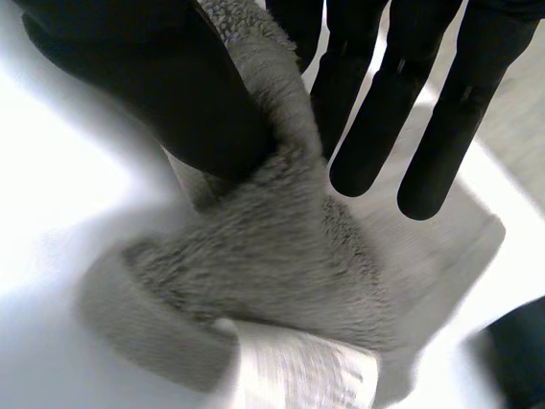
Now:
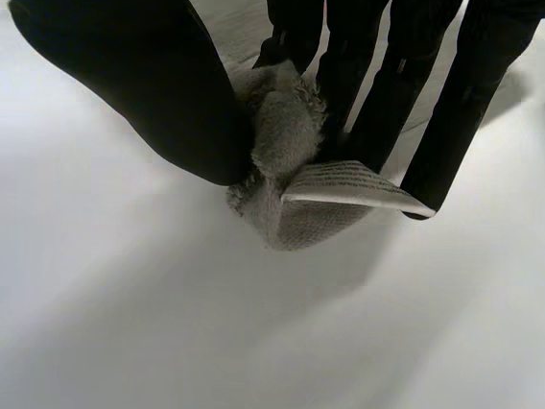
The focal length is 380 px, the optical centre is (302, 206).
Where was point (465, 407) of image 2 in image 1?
out of view
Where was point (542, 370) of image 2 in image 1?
out of view
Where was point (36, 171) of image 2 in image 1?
out of view
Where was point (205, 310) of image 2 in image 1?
out of view
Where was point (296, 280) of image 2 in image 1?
out of view
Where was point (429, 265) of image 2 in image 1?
out of view
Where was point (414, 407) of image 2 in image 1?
out of view
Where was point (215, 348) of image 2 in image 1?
out of view
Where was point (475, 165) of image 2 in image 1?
out of view
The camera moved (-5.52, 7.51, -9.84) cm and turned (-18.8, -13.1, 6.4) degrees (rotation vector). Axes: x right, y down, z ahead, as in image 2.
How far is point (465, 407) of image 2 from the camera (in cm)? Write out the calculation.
Match in image 1: out of view, so can't triangulate
Depth by eye ~ 19.9 cm
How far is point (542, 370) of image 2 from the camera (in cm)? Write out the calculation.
Match in image 1: out of view, so can't triangulate
Depth by eye ~ 21.3 cm
